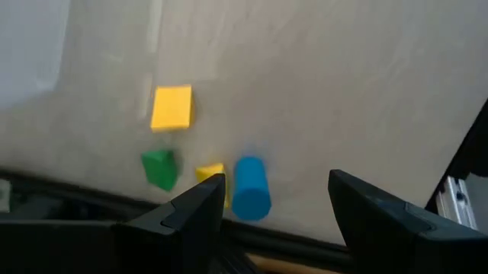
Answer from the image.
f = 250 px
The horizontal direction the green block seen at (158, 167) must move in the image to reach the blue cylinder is right.
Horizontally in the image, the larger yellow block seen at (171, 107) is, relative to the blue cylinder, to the left.
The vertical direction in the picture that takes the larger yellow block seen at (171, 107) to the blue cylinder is down.
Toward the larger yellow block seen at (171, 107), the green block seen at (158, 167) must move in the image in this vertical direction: up.
